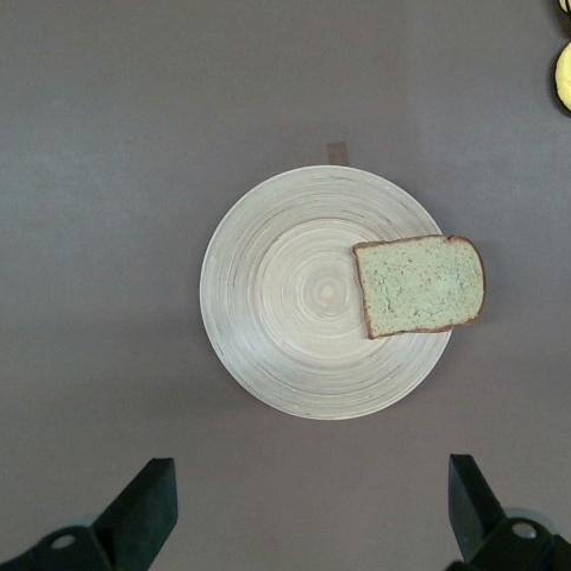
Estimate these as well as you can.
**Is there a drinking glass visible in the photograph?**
No, there is not.

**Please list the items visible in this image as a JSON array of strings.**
["round plate", "slice of bread", "two black gripper fingers", "small strip of tape", "yellow objects at the right edge", "grey surface"]

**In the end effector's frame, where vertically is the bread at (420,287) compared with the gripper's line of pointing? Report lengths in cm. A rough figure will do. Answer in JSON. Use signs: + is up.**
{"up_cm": 3}

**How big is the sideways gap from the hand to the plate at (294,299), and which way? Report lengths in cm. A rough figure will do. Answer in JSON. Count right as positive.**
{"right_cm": -5}

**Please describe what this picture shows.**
The picture shows an overhead view of a slice of bread resting partly over the edge of a round, pale plate on a grey surface, with two black gripper fingers at the bottom and partly visible yellow objects at the upper right.

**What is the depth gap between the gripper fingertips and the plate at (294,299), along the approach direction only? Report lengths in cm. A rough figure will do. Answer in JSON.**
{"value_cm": 41}

